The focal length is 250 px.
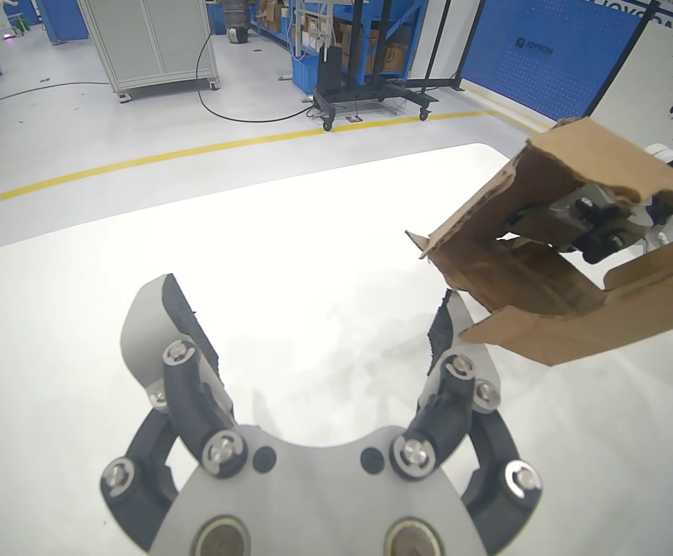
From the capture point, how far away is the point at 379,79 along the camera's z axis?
7.385ft

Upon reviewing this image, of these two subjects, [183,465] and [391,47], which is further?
[391,47]

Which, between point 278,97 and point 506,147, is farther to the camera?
point 278,97

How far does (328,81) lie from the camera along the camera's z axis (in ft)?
6.38

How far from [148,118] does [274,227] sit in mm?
2536

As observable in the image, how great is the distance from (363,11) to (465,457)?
10.111 feet

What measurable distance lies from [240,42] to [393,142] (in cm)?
409.4

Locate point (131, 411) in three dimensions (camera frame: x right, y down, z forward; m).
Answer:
(-0.174, 0.119, 0.220)

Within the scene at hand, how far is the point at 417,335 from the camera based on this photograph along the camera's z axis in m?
0.29

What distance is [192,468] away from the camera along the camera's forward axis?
0.20 metres

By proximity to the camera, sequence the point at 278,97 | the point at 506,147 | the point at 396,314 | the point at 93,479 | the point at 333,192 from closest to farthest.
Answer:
the point at 93,479
the point at 396,314
the point at 333,192
the point at 506,147
the point at 278,97

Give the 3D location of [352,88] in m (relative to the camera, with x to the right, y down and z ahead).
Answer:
(0.261, -1.656, 2.105)

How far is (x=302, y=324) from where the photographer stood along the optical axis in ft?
0.94

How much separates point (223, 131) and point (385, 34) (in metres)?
1.57

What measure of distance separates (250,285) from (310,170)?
148.4cm

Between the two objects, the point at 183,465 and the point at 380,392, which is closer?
the point at 183,465

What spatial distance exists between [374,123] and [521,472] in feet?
8.19

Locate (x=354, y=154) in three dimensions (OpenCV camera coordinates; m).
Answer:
(0.230, -0.895, 1.767)

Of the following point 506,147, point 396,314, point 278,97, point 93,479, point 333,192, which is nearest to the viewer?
point 93,479

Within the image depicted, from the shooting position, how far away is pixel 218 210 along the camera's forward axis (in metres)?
0.39

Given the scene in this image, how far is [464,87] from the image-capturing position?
2.91m

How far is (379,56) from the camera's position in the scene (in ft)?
6.93

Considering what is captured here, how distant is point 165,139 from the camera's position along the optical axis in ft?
5.93
